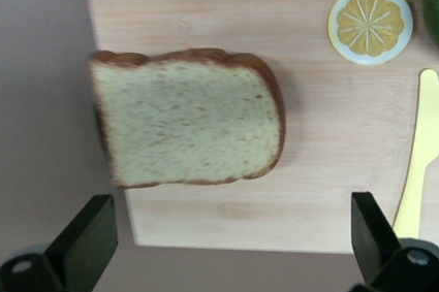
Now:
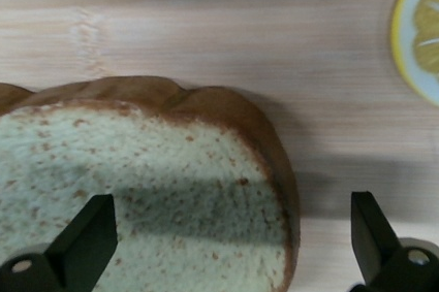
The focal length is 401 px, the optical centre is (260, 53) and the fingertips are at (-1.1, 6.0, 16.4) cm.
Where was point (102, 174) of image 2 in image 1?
[189, 96]
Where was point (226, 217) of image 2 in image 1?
[250, 116]
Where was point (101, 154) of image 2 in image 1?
[190, 85]
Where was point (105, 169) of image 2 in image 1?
[191, 93]
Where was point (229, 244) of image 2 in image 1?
[251, 131]
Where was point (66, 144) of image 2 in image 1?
[172, 80]
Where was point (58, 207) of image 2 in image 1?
[163, 115]
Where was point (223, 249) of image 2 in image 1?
[248, 134]
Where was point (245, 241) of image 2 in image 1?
[259, 130]
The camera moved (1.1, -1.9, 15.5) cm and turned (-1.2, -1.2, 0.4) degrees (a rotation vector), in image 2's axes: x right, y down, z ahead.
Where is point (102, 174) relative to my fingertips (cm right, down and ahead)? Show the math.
Match in image 1: (189, 96)
Lens distortion: small
With the camera's turn undone = (189, 96) rotated by (1.2, 1.2, -0.4) degrees = (198, 88)
Parallax in x = 198 − 102 = 96 px
Pixels from centre = 198 − 260 = -62 px
Depth = (focal length × move right − pixels from centre × move ahead) / parallax = (401 × 1.1 − (-62) × 15.5) / 96 = (441.1 − (-961)) / 96 = 1402.1 / 96 = 14.6 cm
Right of the camera = (x − centre x) × depth / focal length = (102 − 260) × 14.6 / 401 = -5.8 cm
Down from the camera = (y − centre y) × depth / focal length = (174 − 53) × 14.6 / 401 = 4.4 cm
From the fingertips = (right, down, depth) − fingertips = (-5.8, 4.4, 14.6) − (-1.1, 6.0, 16.4) = (-4.7, -1.6, -1.8) cm
Between the fingers? maybe
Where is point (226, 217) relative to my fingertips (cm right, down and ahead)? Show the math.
Match in image 1: (250, 116)
Lens distortion: small
With the camera's turn undone = (250, 116) rotated by (1.2, 1.2, -0.4) degrees = (259, 107)
Parallax in y = 107 − 217 = -110 px
Pixels from centre = 107 − 53 = 54 px
Depth = (focal length × move down − pixels from centre × move ahead) / parallax = (401 × (-1.9) − 54 × 15.5) / (-110) = (-761.9 − 837) / (-110) = -1598.9 / (-110) = 14.5 cm
Right of the camera = (x − centre x) × depth / focal length = (226 − 260) × 14.5 / 401 = -1.2 cm
Down from the camera = (y − centre y) × depth / focal length = (217 − 53) × 14.5 / 401 = 5.9 cm
From the fingertips = (right, down, depth) − fingertips = (-1.2, 5.9, 14.5) − (-1.1, 6.0, 16.4) = (-0.1, -0.1, -1.9) cm
Between the fingers? yes
